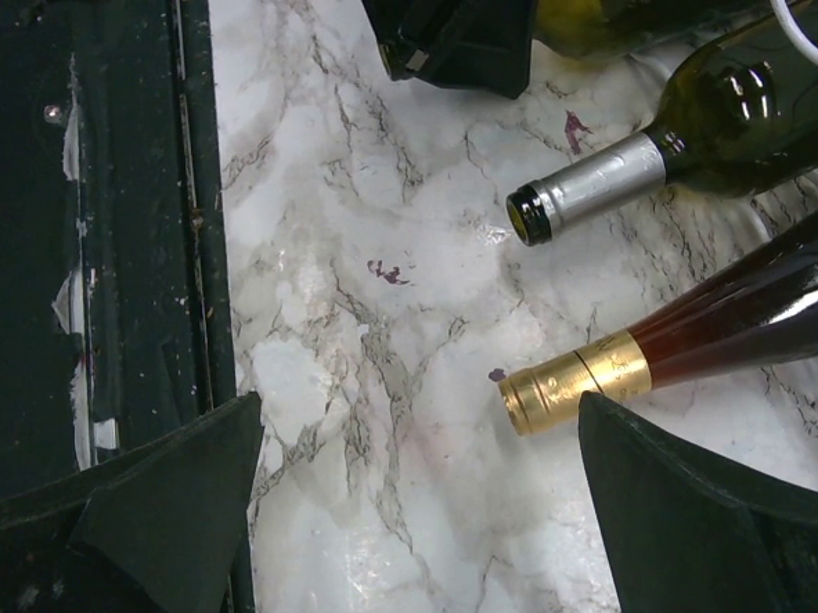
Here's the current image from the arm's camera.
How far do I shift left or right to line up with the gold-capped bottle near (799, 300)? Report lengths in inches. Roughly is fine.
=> Should be 6 in right.
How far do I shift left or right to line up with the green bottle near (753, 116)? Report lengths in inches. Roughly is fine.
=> Should be 6 in right.
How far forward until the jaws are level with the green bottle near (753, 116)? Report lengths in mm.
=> Close to 140 mm.
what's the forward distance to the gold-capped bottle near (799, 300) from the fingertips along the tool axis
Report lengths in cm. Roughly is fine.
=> 7 cm.
